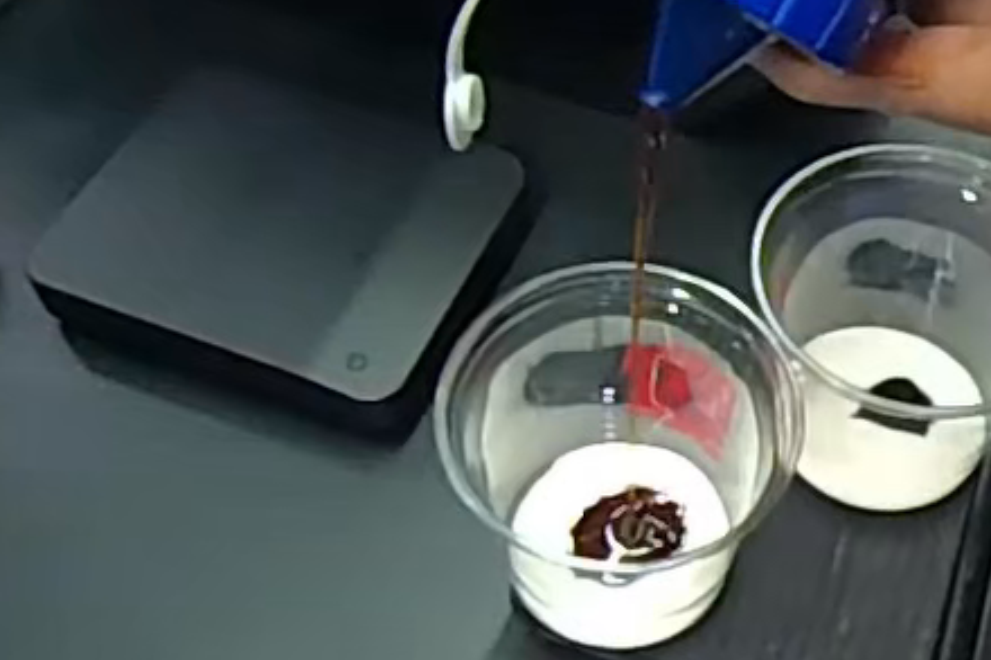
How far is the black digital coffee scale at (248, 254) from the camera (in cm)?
51.8
